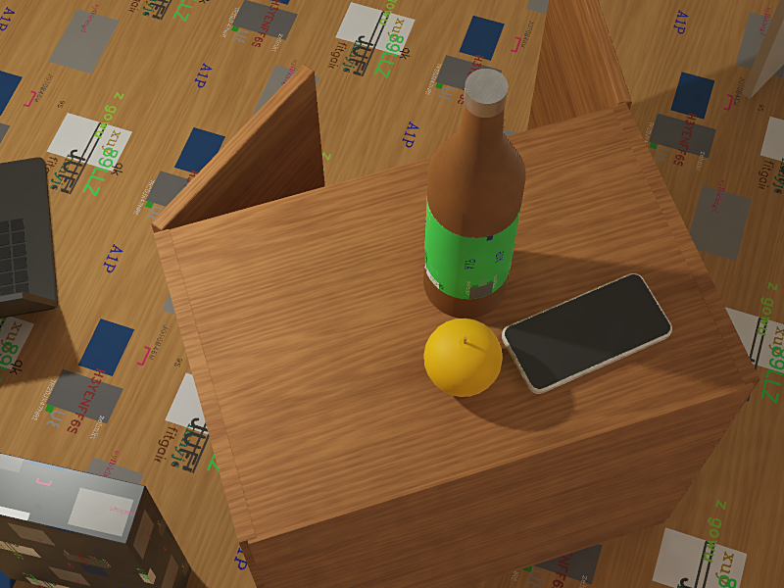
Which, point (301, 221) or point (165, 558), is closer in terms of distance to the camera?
point (301, 221)

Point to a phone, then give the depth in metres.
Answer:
[586,333], 1.141 metres

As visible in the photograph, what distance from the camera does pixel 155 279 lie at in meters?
1.65

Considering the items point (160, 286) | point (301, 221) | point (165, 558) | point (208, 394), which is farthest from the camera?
point (160, 286)

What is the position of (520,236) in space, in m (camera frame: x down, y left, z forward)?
(-0.053, -0.119, 1.194)

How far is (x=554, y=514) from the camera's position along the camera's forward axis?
1303 mm

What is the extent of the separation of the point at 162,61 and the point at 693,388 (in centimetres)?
97.2

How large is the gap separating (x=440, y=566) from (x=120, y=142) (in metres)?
0.75

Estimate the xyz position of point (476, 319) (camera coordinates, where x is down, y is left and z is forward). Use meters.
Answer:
(0.023, -0.076, 1.156)

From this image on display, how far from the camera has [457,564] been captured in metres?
1.36

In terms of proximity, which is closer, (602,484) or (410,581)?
(602,484)

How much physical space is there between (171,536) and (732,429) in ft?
2.22

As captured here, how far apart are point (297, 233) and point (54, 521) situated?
0.35 meters

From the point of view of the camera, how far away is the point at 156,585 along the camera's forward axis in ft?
4.36

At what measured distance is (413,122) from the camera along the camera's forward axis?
175.0 centimetres

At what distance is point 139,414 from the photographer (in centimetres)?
156.5

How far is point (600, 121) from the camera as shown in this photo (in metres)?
1.25

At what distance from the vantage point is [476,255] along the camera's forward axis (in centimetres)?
104.9
